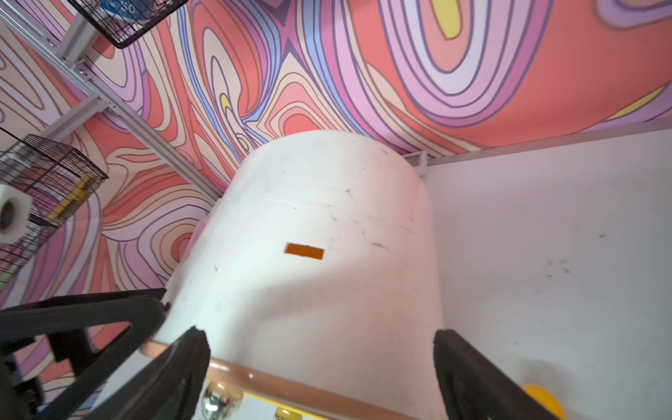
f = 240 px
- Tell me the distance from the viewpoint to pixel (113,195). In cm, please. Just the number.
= 61.1
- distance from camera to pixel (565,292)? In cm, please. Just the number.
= 25.4
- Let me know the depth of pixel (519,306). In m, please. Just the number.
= 0.265
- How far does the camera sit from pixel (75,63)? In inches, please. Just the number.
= 20.6
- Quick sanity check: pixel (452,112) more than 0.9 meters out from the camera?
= No
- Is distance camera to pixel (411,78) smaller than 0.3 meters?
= No
